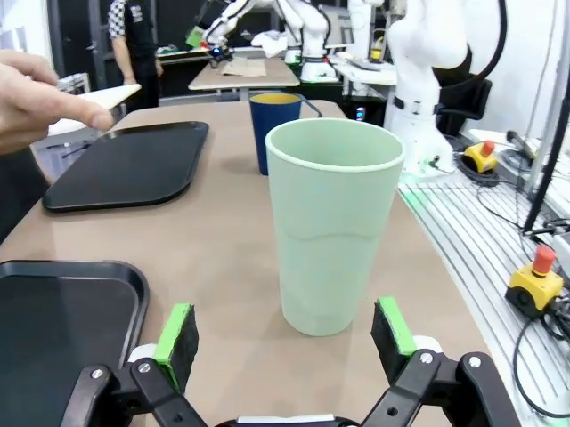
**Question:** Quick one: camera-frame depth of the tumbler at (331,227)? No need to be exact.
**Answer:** 18 cm

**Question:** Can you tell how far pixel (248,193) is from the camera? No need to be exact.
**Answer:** 45 cm

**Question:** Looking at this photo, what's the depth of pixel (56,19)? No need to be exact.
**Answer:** 290 cm

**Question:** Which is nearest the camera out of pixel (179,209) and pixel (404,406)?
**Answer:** pixel (404,406)

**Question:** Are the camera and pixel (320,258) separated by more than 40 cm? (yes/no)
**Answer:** no

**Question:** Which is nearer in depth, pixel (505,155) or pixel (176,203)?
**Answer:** pixel (176,203)

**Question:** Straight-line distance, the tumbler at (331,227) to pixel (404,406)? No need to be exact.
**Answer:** 12 cm

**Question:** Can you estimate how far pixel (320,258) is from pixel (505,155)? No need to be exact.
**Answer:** 92 cm

